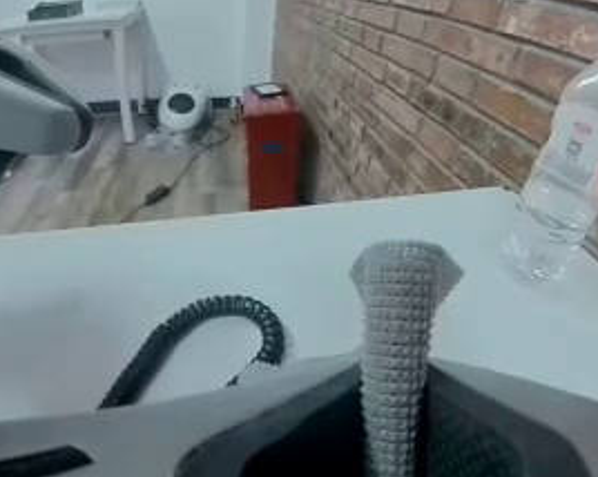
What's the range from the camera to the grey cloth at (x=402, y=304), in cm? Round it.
9 centimeters
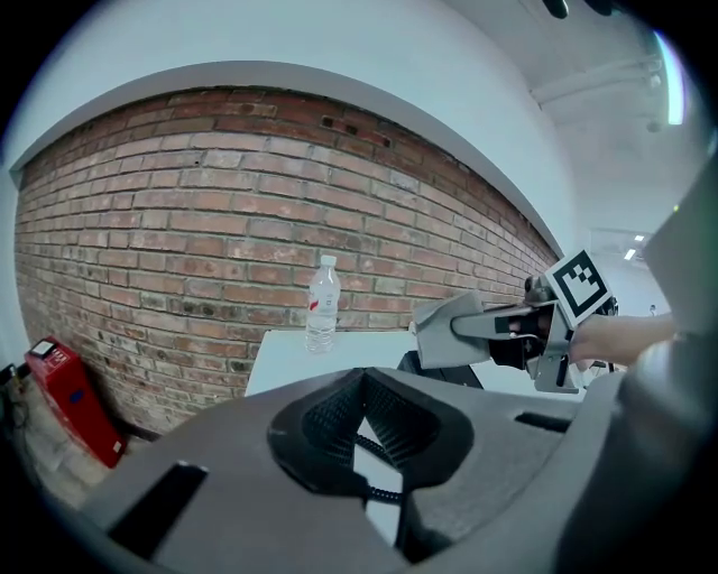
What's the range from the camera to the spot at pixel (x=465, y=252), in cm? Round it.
64 centimeters
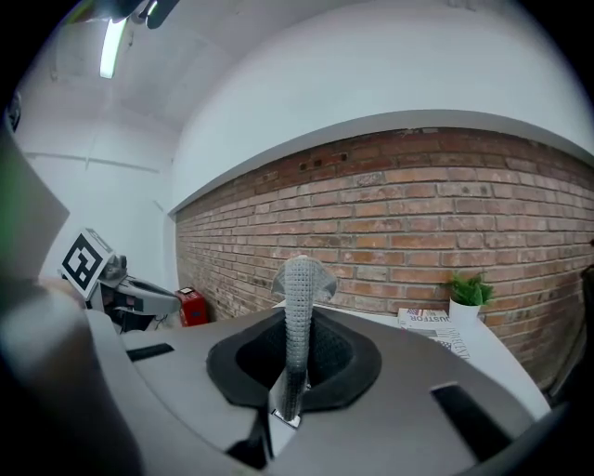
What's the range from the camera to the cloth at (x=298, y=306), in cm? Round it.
8 centimeters
